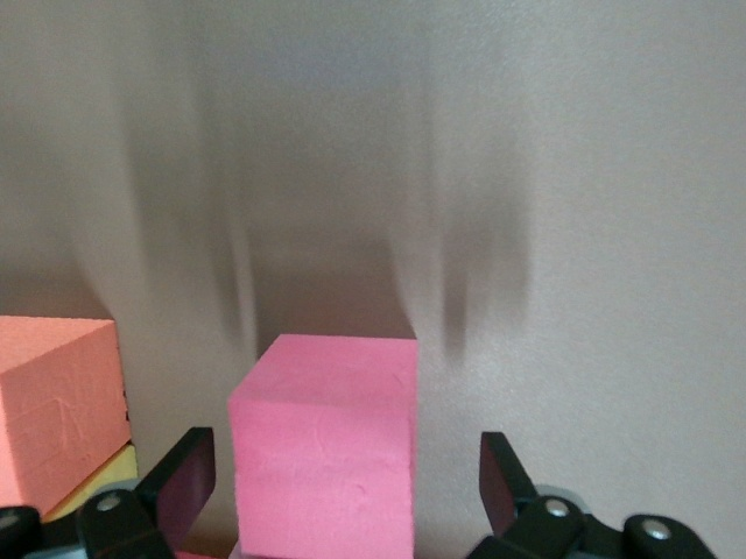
Operator: Suppose the pinkish-red block near [324, 408] is rotated so it points at the orange bar block near [63, 408]. Does it then point right or left in the camera's view? Answer in JSON.
Robot: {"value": "left"}
Operator: If you flipped this picture across its vertical axis, on which side of the orange bar block near [63, 408] would the pinkish-red block near [324, 408] be: left or right? Answer in JSON.
Robot: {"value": "left"}
